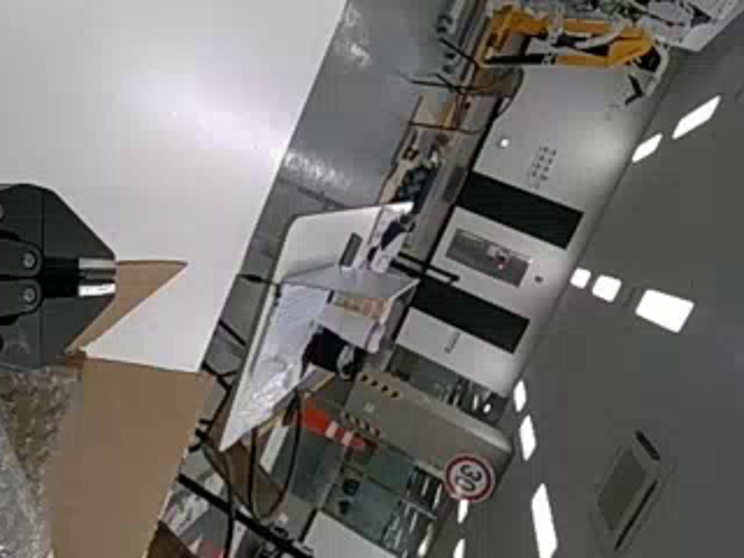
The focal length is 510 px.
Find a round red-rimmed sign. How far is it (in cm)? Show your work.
Pixel: (468, 477)
Edge pixels: (445, 478), (494, 478)
Apparent span = 494 - 445 = 49 px
Physical span ~ 43.5 cm
Distance = focal length * physical span / apparent span = 510 * 43.5 / 49 = 452.8 cm
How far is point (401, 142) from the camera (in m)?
4.34
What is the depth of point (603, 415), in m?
4.85
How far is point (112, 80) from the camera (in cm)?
33.4
